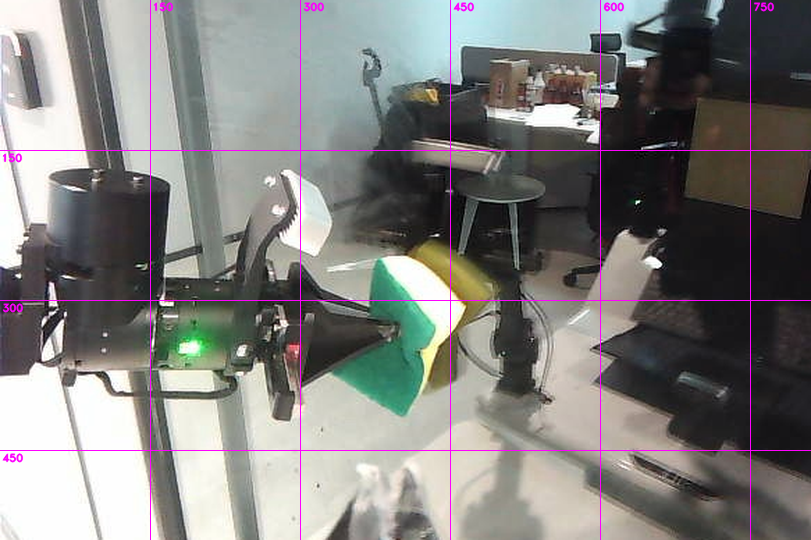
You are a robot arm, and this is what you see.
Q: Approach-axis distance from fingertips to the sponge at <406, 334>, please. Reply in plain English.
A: 272 mm ahead.
